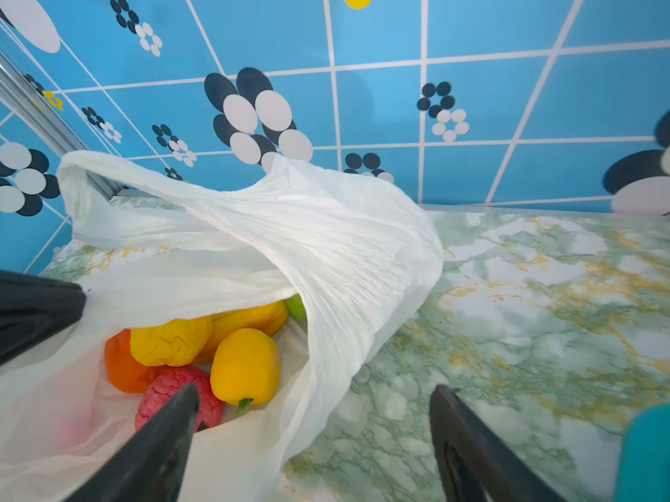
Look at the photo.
Depth reading at the plastic bag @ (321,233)?
Estimated at 16.8 cm.
In the wrist camera image, what side-to-side and up-down translation aligns the tool tip with the plastic bag?
0.8 cm to the right and 1.3 cm up to line up with the plastic bag.
